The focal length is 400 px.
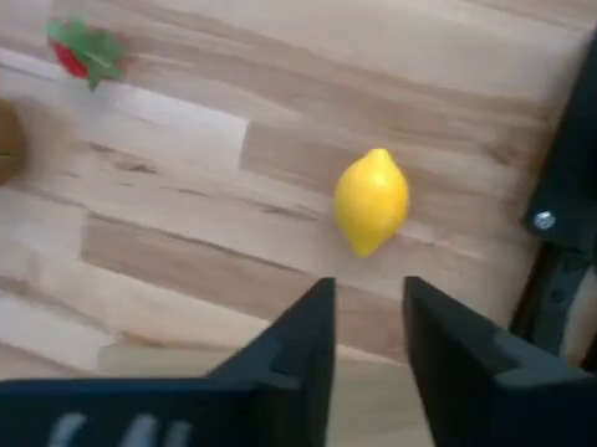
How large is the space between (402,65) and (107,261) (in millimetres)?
249

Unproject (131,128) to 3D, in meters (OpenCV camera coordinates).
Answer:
(-0.113, -0.065, 0.286)

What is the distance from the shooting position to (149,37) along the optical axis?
27.0cm

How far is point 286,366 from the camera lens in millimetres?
61

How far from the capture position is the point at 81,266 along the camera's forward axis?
0.317m

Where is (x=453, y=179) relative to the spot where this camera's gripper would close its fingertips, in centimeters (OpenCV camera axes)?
(7.8, -4.7, 14.1)

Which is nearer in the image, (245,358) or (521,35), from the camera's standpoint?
(245,358)

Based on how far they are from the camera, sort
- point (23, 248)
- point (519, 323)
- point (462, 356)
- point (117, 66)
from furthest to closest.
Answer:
point (23, 248) → point (117, 66) → point (519, 323) → point (462, 356)

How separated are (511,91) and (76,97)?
285 millimetres

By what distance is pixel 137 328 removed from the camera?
0.318 meters

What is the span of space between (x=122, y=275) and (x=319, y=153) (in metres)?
0.173

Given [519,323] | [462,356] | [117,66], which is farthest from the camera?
[117,66]

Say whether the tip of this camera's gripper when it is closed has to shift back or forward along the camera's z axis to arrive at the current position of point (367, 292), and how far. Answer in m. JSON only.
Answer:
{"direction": "forward", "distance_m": 0.168}

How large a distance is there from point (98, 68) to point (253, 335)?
8.04 inches

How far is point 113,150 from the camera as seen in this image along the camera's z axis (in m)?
0.292

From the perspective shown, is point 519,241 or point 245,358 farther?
point 519,241

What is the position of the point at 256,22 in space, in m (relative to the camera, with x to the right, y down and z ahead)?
(-0.025, -0.125, 0.254)

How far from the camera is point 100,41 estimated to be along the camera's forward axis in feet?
0.857

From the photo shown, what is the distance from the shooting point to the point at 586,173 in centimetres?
20.9

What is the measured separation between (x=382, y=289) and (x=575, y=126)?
15.1 cm

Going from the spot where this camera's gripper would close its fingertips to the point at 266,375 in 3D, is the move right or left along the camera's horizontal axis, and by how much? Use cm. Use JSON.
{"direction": "left", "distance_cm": 2.5}

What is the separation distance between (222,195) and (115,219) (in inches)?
3.30

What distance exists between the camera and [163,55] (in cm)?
27.1

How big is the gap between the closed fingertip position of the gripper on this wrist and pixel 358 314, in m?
0.179

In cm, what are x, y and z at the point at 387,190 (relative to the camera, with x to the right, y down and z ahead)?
(4.9, -1.8, 22.0)

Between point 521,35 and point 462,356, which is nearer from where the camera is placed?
point 462,356

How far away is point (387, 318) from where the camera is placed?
27.6 cm
